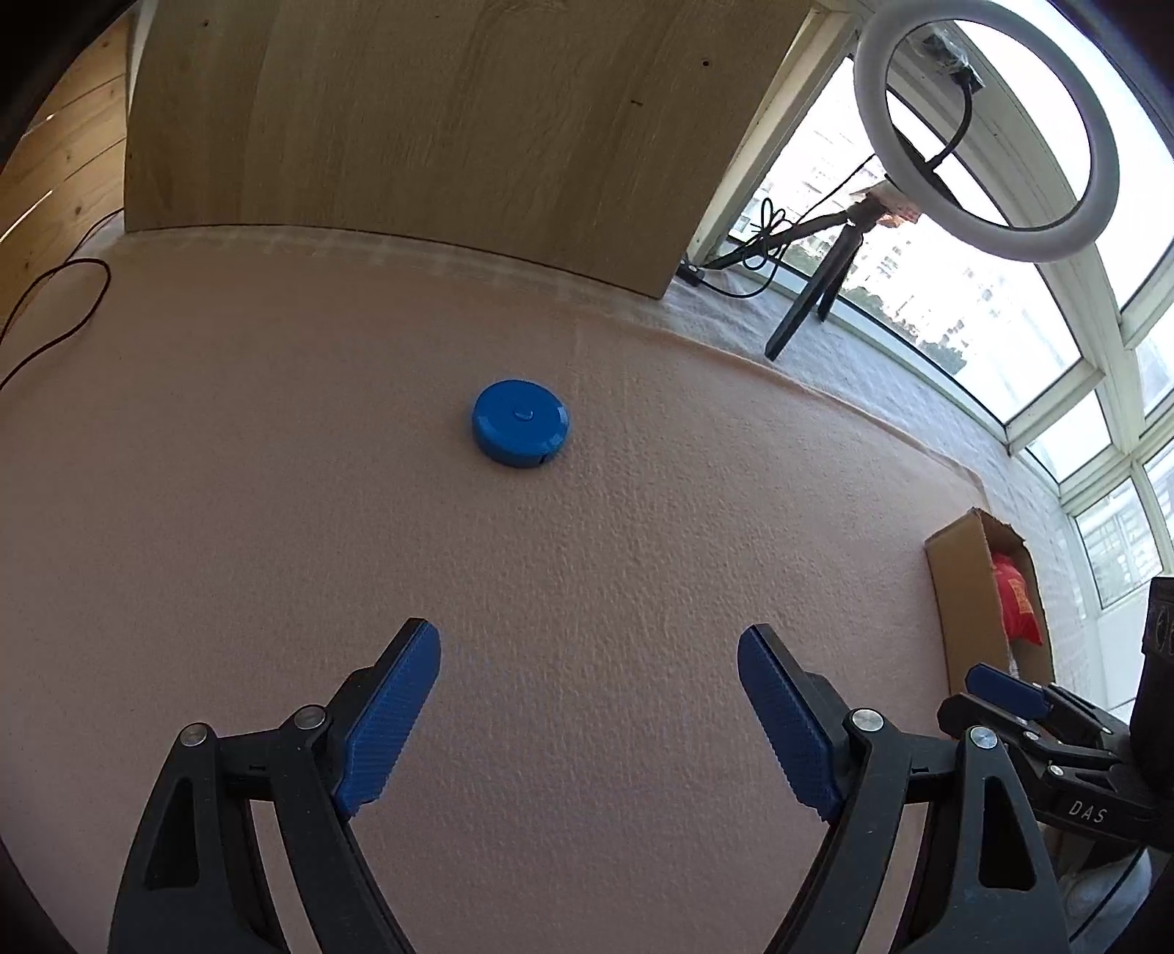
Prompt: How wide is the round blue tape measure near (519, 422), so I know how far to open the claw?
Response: Approximately 4.9 centimeters

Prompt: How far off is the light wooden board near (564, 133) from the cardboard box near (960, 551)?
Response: Approximately 45.4 centimeters

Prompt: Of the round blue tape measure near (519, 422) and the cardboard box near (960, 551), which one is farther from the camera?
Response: The cardboard box

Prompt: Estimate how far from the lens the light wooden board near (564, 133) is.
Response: Approximately 24.2 centimeters

